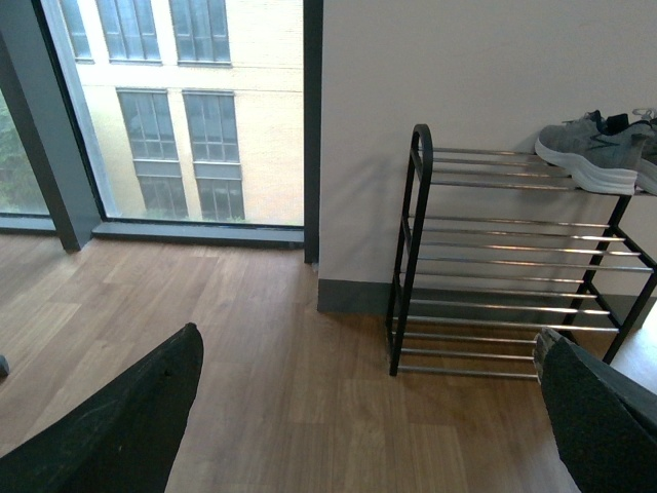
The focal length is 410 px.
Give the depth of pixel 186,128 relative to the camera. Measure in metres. about 1.313 m
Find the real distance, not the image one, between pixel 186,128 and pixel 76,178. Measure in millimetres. about 413 mm
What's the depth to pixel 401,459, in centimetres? about 74.5 cm
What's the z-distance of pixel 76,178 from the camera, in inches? about 53.3 in
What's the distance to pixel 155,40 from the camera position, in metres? about 1.180 m
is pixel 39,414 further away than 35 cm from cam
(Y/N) Y
